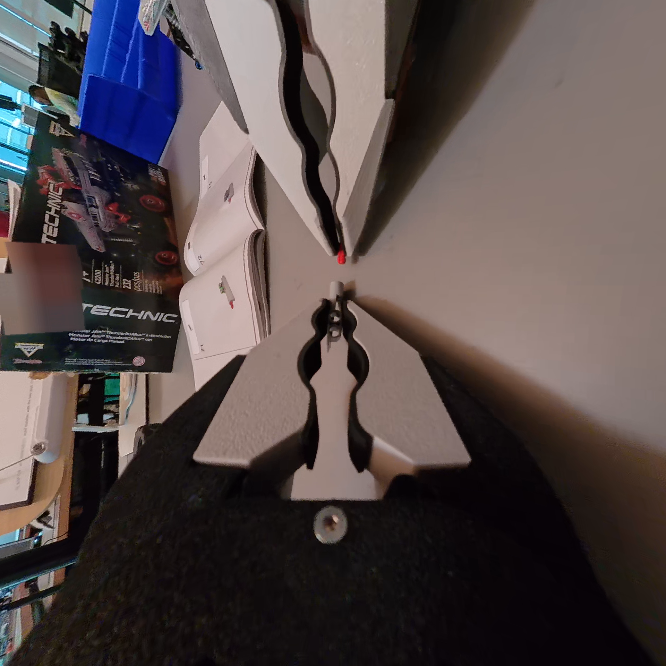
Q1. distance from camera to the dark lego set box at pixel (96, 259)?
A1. 28.8 centimetres

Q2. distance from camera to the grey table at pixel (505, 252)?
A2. 10.4 centimetres

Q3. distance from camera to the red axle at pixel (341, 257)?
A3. 14.8 centimetres

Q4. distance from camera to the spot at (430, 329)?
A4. 12.1 centimetres

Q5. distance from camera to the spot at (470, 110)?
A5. 11.7 centimetres

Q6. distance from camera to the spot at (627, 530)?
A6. 7.7 centimetres

